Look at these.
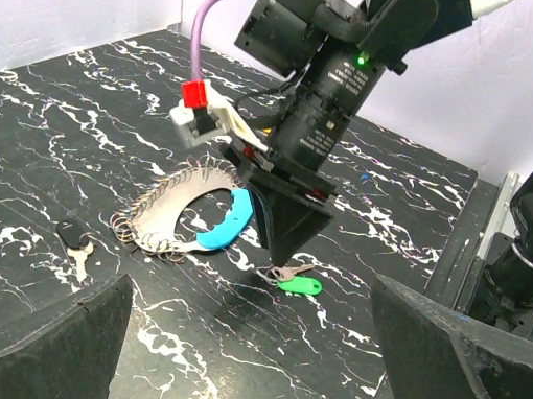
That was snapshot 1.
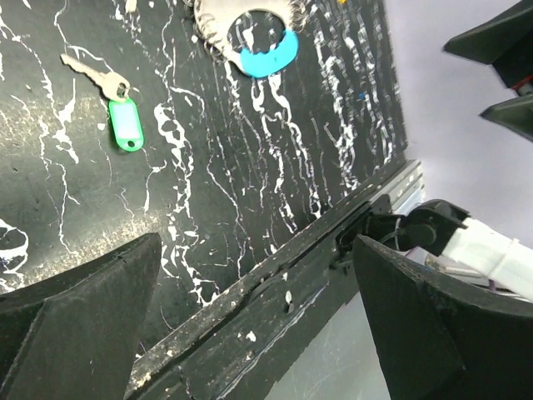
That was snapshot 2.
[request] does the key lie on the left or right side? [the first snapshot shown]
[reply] Left.
